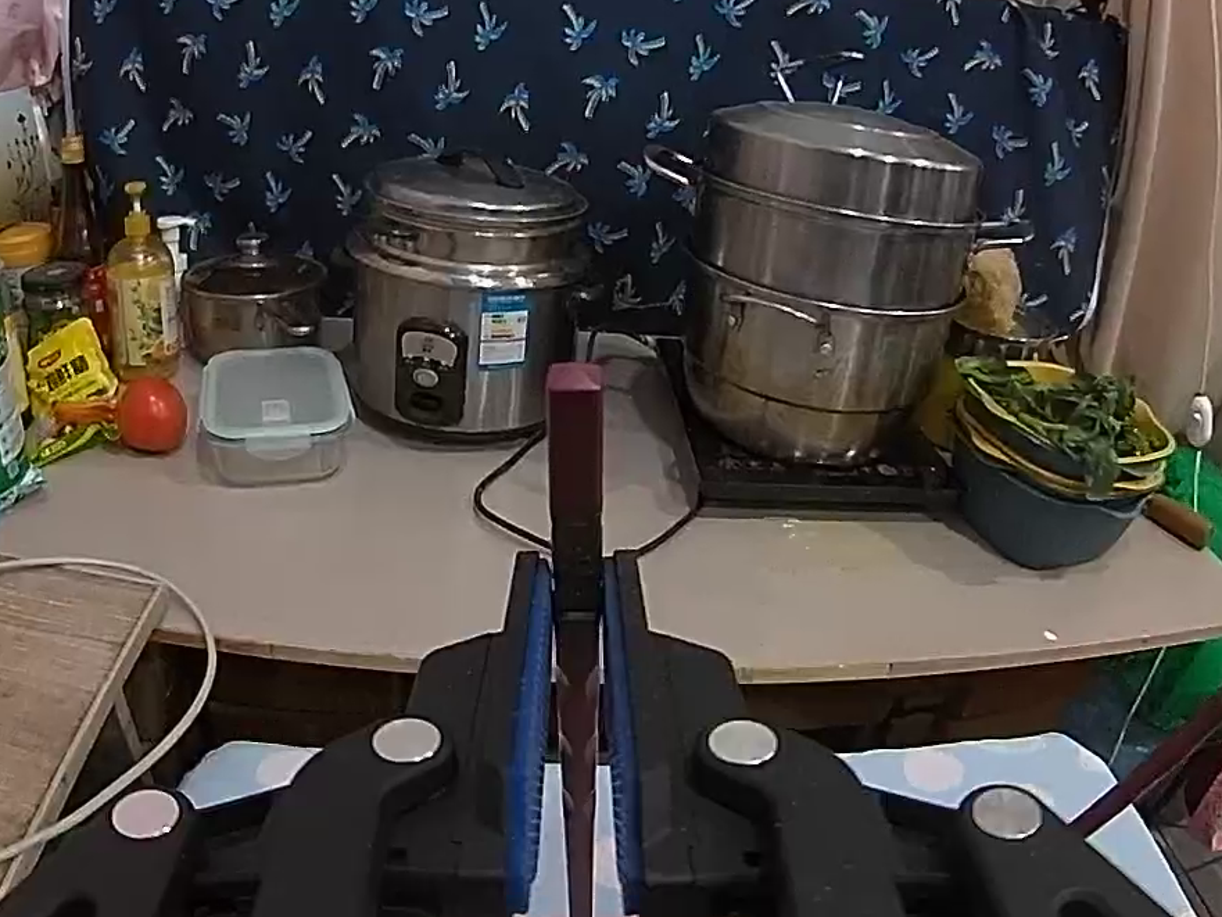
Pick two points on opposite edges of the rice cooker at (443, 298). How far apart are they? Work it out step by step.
True span ≈ 21.7 cm
Endpoints: (355, 298), (572, 298)
Apparent span = 572 − 355 = 217 px
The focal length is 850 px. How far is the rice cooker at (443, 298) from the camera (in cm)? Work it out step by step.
Distance from the camera = focal length × true span ÷ apparent span = 850 × 21.7 ÷ 217 = 85.0 cm
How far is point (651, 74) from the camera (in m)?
1.01
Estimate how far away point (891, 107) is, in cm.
103.8
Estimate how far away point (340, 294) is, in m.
1.08
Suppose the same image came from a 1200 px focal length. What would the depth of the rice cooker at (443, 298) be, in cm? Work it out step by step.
Distance from the camera = focal length × true span ÷ apparent span = 1200 × 21.7 ÷ 217 = 120.0 cm
